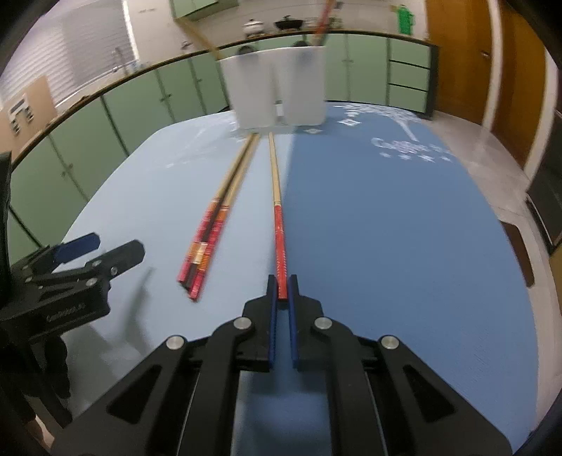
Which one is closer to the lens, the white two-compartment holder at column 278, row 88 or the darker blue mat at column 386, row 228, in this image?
the darker blue mat
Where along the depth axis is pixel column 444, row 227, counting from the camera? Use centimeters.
14.4 centimeters
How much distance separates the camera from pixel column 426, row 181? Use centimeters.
18.2 centimeters
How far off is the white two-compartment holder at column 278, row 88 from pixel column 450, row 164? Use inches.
10.0 inches
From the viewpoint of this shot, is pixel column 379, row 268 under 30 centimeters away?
yes
